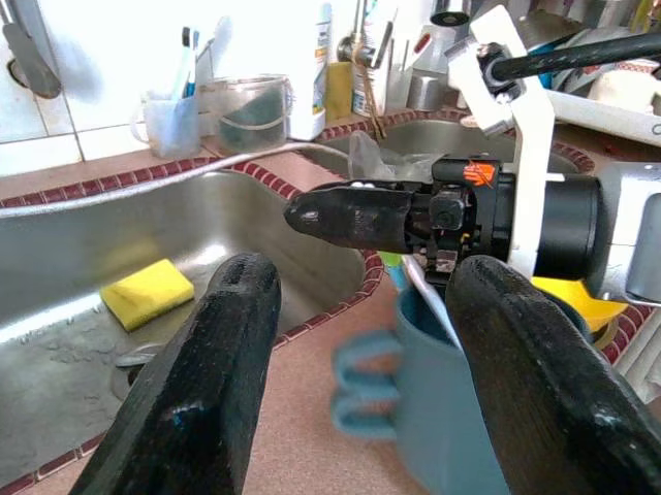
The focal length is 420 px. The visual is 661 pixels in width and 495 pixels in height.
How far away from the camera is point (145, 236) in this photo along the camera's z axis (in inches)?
20.73

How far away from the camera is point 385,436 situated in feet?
0.721

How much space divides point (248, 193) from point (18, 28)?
0.909 ft

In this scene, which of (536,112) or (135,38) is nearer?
(536,112)

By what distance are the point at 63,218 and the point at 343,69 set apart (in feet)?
1.610

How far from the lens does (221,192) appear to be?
55.4 cm

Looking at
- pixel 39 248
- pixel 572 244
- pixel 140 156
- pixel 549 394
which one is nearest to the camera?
pixel 549 394

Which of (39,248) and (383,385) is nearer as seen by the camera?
(383,385)

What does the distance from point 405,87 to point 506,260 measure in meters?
0.705

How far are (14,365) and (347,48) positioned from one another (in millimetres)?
657

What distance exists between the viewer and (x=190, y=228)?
56.3 centimetres

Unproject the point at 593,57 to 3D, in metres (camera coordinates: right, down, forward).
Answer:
(0.082, -0.059, 0.130)

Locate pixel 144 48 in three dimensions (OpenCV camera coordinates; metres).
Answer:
(-0.239, -0.248, 0.519)

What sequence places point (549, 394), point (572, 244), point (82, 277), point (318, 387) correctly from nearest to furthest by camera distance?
1. point (549, 394)
2. point (572, 244)
3. point (318, 387)
4. point (82, 277)

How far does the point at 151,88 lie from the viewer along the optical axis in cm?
54.0

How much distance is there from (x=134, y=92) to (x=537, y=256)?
540 mm

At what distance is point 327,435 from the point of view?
0.236 m

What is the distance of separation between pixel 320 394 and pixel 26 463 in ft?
0.973

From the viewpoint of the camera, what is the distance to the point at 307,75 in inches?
23.15

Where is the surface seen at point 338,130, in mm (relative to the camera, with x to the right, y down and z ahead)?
(9, -195, 702)

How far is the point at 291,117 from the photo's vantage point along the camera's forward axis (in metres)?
0.621

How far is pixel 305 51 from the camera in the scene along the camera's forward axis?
1.874 ft
